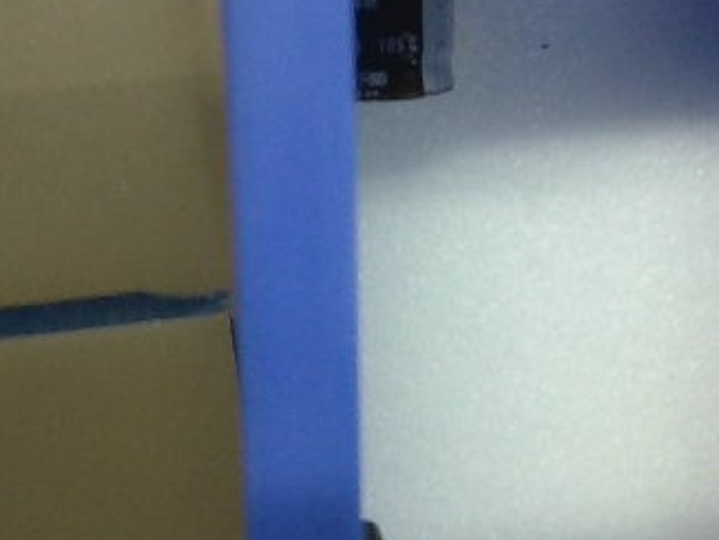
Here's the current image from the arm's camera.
How big is the depth gap between the spot at pixel [65, 240] and the spot at pixel [689, 82] in centimetres? Round it.
7

Give the depth of the spot at pixel [129, 193] relative to the camera. I need it in centimetres. Round it.
30

Depth of the spot at pixel [180, 494] from the viewer in centimetres? Round it.
31

How far from the camera would you say the spot at pixel [142, 359] is in centimetres? Round it.
30

If I'm looking through this camera, how far away is the spot at pixel [107, 324] in centimetres? Round it.
30

What's the camera's distance to the spot at pixel [51, 200] in centimetres? Round it.
30

What's the straight distance from the spot at pixel [142, 359] over to the spot at pixel [180, 494] in centimetres? Round it.
4

